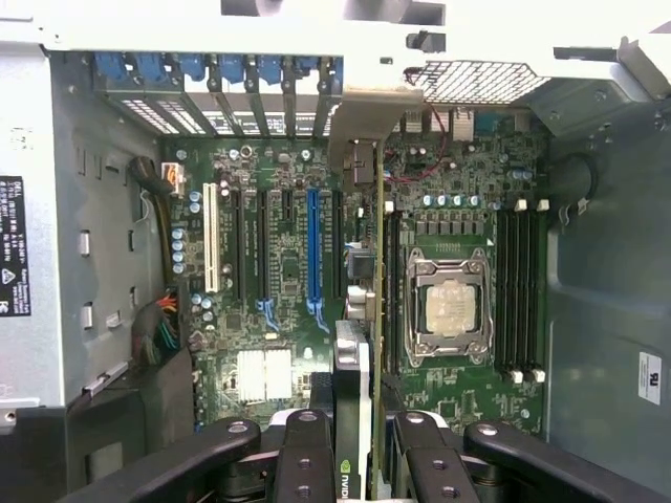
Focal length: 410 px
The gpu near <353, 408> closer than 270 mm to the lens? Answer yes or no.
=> yes
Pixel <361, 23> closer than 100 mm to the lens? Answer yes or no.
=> no
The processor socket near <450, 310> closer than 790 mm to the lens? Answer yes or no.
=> yes
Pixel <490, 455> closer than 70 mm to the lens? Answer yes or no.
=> no
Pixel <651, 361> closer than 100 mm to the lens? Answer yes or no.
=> no
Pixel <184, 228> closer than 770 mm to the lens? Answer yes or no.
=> yes
